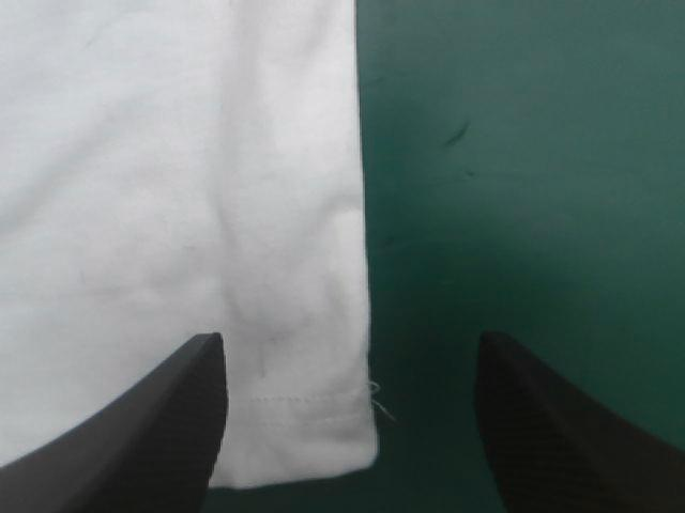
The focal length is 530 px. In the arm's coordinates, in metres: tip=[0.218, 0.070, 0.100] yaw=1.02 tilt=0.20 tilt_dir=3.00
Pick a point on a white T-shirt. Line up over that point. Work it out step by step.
White T-shirt: pixel (182, 200)
Spot straight below the gripper: (351, 343)
Offset right in the image ≈ -0.043 m
Offset up in the image ≈ 0.036 m
Image right, in the arm's axes = (cos(yaw), sin(yaw)) = (cos(1.02), sin(1.02)) = (0.523, 0.852)
Image up, in the arm's axes = (-sin(yaw), cos(yaw)) = (-0.852, 0.523)
Move = offset right * image right + offset up * image up = -0.043 * (0.523, 0.852) + 0.036 * (-0.852, 0.523) = (-0.053, -0.018) m
New position = tip + move = (0.218, 0.070) + (-0.053, -0.018) = (0.165, 0.052) m
Length of the move = sqrt((-0.053)^2 + (-0.018)^2) = 0.056 m
Lined up before the move (within 0.02 m)? 0.056 >= 0.02, so no
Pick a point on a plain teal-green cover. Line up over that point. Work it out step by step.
Plain teal-green cover: pixel (524, 120)
Spot straight below the gripper: (351, 343)
Offset right in the image ≈ 0.041 m
Offset up in the image ≈ 0.058 m
Image right, in the arm's axes = (cos(yaw), sin(yaw)) = (cos(1.02), sin(1.02)) = (0.523, 0.852)
Image up, in the arm's axes = (-sin(yaw), cos(yaw)) = (-0.852, 0.523)
Move = offset right * image right + offset up * image up = 0.041 * (0.523, 0.852) + 0.058 * (-0.852, 0.523) = (-0.028, 0.065) m
New position = tip + move = (0.218, 0.070) + (-0.028, 0.065) = (0.190, 0.135) m
Length of the move = sqrt((-0.028)^2 + 0.065^2) = 0.071 m
Lined up before the move (within 0.02 m)? 0.071 >= 0.02, so no
